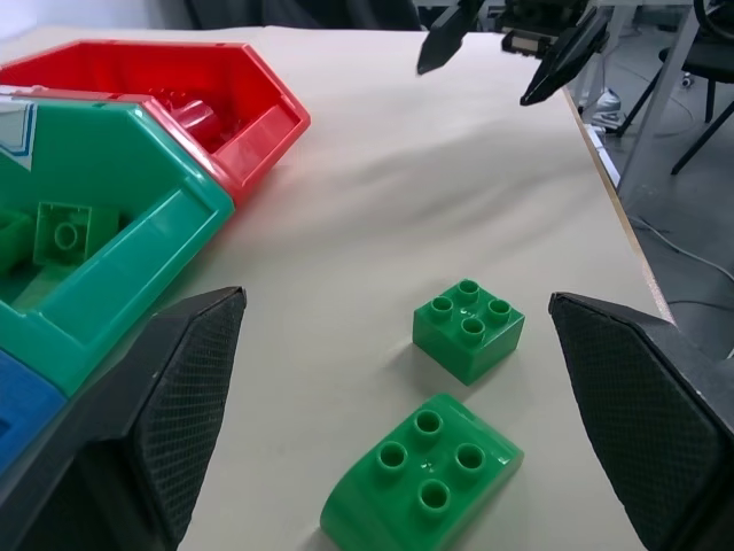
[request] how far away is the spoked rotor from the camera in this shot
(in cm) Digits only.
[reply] not in the image
[request] What's the camera's distance to the point at (423, 215) (cm)? Digits only.
[reply] 27.2
[request] What distance separates the point at (645, 449) from the point at (364, 468) (cm)? Digits only.
[reply] 8.2
[request] is there a rounded green block here
[reply] yes
